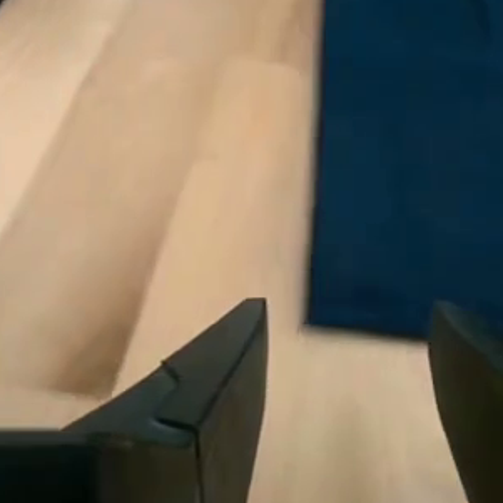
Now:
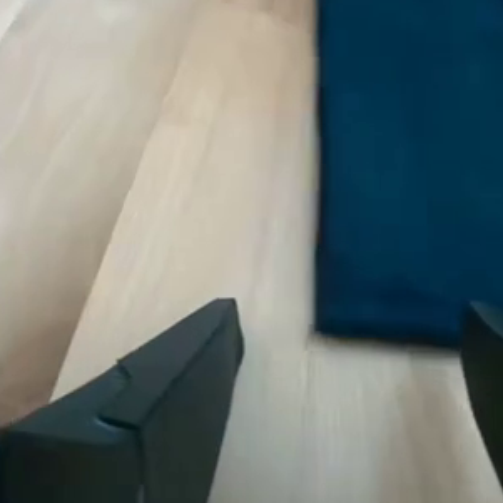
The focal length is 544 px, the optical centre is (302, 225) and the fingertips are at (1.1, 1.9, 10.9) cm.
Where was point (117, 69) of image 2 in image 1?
[164, 115]
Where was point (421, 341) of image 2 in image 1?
[392, 333]
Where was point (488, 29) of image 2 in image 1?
[467, 65]
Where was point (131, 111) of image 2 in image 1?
[174, 149]
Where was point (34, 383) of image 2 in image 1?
[106, 364]
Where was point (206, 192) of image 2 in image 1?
[231, 213]
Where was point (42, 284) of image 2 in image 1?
[110, 289]
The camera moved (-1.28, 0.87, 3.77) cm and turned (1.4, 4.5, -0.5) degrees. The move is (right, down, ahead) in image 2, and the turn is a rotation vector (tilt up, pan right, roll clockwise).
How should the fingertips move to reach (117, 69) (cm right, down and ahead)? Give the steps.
Same point in image 1: (164, 115)
Lens distortion: small
Without the rotation = (164, 115) rotated by (-1.4, -4.5, 0.5) degrees = (119, 125)
Parallax in y = 125 - 69 = 56 px
Pixels from centre = 125 - 225 = -100 px
Depth = (focal length * move down - pixels from centre * move ahead) / parallax = (544 * 0.87 - (-100) * 3.77) / 56 = (473.28 - (-377)) / 56 = 850.28 / 56 = 15.2 cm
Right of the camera = (x - centre x) * depth / focal length = (117 - 302) * 15.2 / 544 = -5.2 cm
Down from the camera = (y - centre y) * depth / focal length = (69 - 225) * 15.2 / 544 = -4.4 cm
From the fingertips = (right, down, depth) - fingertips = (-5.2, -4.4, 15.2) - (1.1, 1.9, 10.9) = (-6.3, -6.3, 4.3) cm
Would the fingertips close on that exact spot? no
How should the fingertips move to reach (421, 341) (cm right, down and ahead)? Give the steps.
Same point in image 1: (392, 333)
Lens distortion: small
Without the rotation = (392, 333) rotated by (-1.4, -4.5, 0.5) degrees = (348, 346)
Parallax in x = 348 - 421 = -73 px
Pixels from centre = 348 - 302 = 46 px
Depth = (focal length * move right - pixels from centre * move ahead) / parallax = (544 * (-1.28) - 46 * 3.77) / (-73) = (-696.32 - 173.42) / (-73) = -869.74 / (-73) = 11.9 cm
Right of the camera = (x - centre x) * depth / focal length = (421 - 302) * 11.9 / 544 = 2.6 cm
Down from the camera = (y - centre y) * depth / focal length = (341 - 225) * 11.9 / 544 = 2.5 cm
From the fingertips = (right, down, depth) - fingertips = (2.6, 2.5, 11.9) - (1.1, 1.9, 10.9) = (1.5, 0.6, 1.0) cm
Would the fingertips close on that exact spot? maybe
